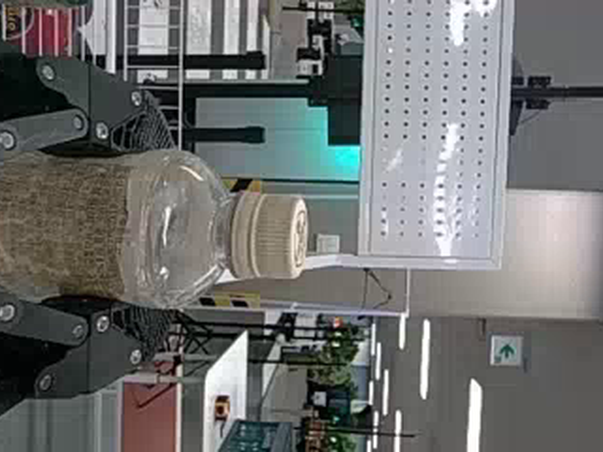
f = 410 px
1. Estimate how far from the lens point (289,162) is.
7.3 feet
2. quick q: point (242,302) under 10 feet from the cam?
yes
3. In terms of distance from the camera, does point (211,396) exceed point (530,368)?
no
4. What distance separates point (575,268) from the camera?
6.7 feet
